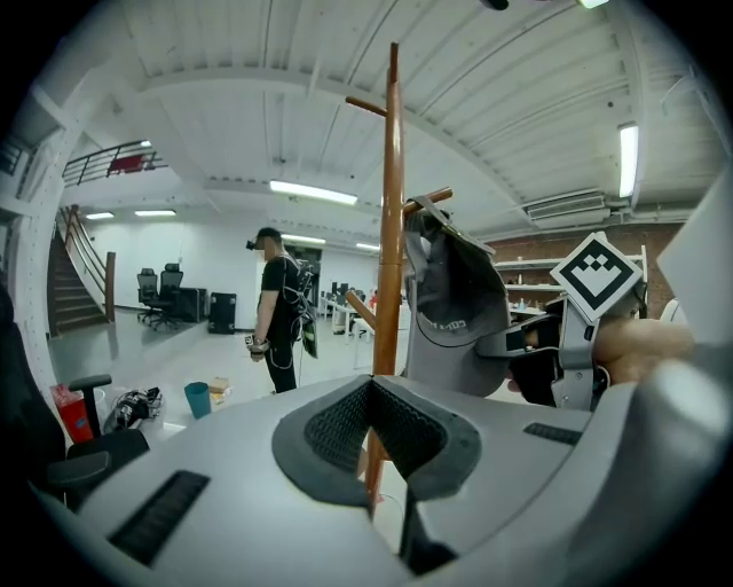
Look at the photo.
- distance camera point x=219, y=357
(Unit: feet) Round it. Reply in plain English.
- The photo places point x=219, y=357 at a depth of 7ft.
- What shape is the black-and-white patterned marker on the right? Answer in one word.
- Square
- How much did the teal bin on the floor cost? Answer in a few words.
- Can't tell from the photo.
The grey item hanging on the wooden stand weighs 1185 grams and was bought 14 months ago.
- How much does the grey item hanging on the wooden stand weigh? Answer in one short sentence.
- It weighs 1185 grams.
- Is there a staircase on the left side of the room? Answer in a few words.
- Yes, there is.
